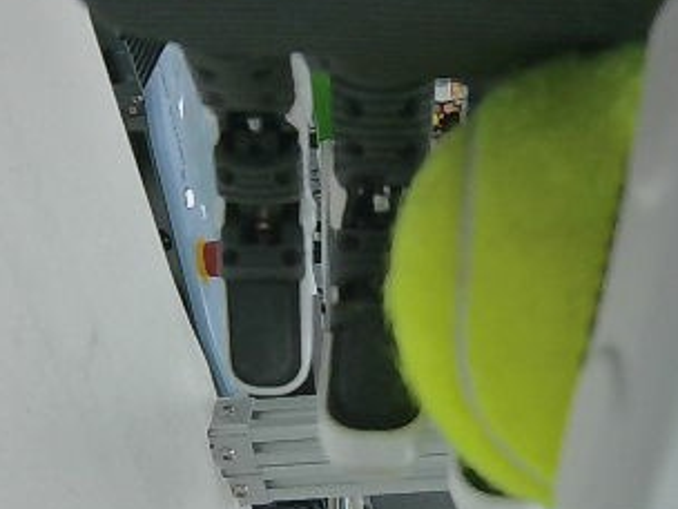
Prompt: Measure how much further back the point at (172,487) is relative to the point at (560,398). No need to be exact. Tell me briefly.
Response: Around 44 centimeters deeper.

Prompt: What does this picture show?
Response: A close-up from a robot hand shows dark, jointed fingers with pale edges beside a yellow-green tennis ball, with a light blue panel and metal framing behind.

Prompt: What's the straight distance from the point at (609,387) over to the point at (560,398)? No need to be exact. Tell me briefly.
Response: 2 centimeters

Prompt: How far is the ball @ (520,300) located from the point at (172,487)? No need to be exact. Tell me briefly.
Response: Estimated: 47 centimeters.

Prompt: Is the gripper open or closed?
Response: It looks partly closed, with its fingers bent around the near side of the view, though its exact grip is hard to tell.

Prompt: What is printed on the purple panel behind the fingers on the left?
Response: The panel is light blue, not purple.

